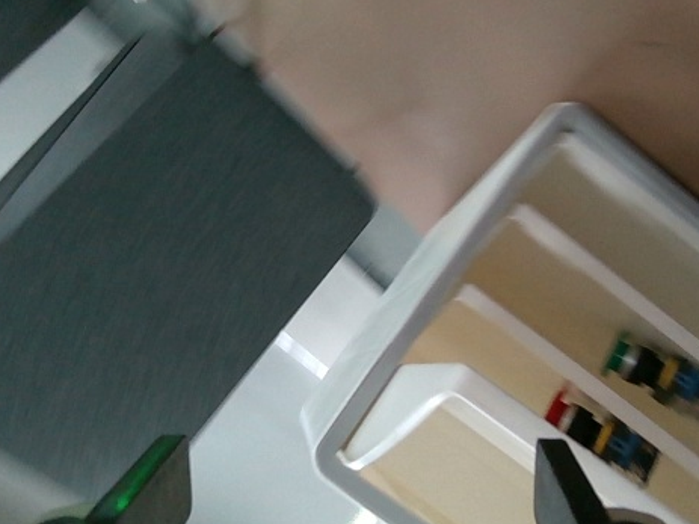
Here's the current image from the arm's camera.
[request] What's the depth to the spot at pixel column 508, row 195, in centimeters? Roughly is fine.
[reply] 37cm
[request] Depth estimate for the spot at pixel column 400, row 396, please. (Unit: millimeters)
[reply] 287mm
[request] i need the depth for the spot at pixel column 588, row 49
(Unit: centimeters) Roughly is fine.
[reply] 35cm
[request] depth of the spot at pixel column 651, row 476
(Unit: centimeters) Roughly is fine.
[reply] 38cm
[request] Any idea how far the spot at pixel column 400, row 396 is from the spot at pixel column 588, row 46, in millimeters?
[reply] 240mm
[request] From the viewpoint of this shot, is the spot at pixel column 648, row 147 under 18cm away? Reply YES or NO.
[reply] NO
